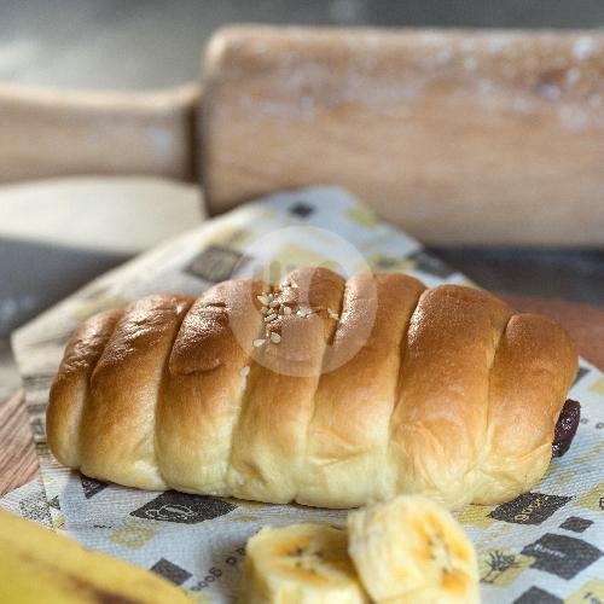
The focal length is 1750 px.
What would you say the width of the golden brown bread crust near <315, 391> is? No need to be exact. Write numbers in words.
Sixty-two millimetres.
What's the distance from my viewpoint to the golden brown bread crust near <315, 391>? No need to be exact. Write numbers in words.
Four hundred fifty-five millimetres.
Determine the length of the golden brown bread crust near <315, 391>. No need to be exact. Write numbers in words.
One hundred thirty-five millimetres.
